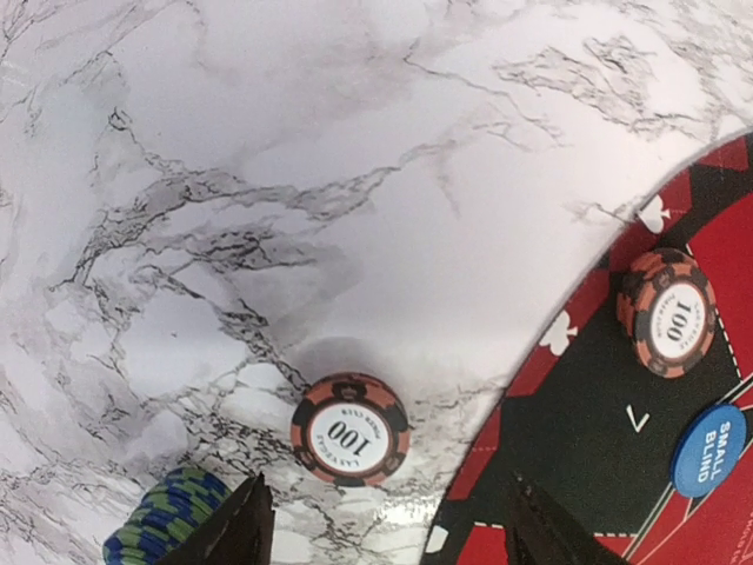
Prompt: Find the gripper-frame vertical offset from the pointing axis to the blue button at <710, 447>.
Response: down: 3.3 cm

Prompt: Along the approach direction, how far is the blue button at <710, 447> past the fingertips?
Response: about 2.6 cm

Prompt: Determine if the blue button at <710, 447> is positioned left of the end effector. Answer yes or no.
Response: no

